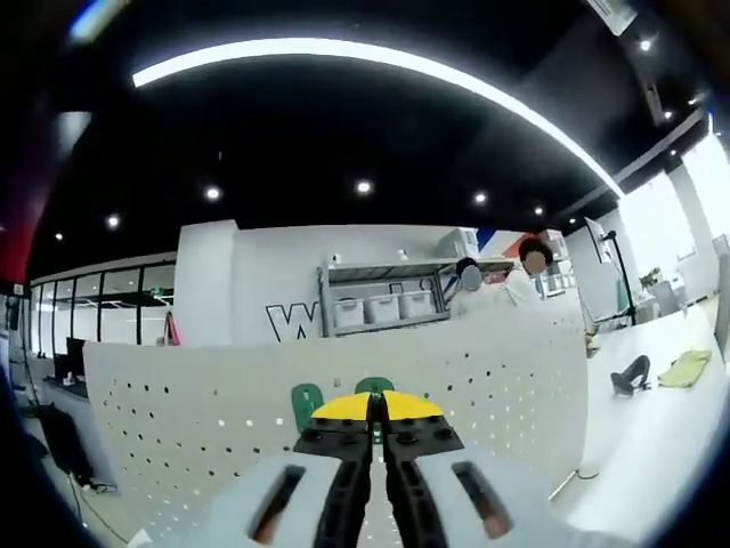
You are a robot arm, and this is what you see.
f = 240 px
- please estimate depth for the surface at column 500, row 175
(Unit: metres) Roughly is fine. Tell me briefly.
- It's 2.8 m away.
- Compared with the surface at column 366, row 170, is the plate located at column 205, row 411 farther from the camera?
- no
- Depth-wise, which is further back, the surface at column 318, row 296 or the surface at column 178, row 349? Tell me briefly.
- Looks like the surface at column 318, row 296.
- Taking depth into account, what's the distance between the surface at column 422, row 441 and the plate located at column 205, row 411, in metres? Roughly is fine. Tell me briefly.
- I'd say 0.2 m.
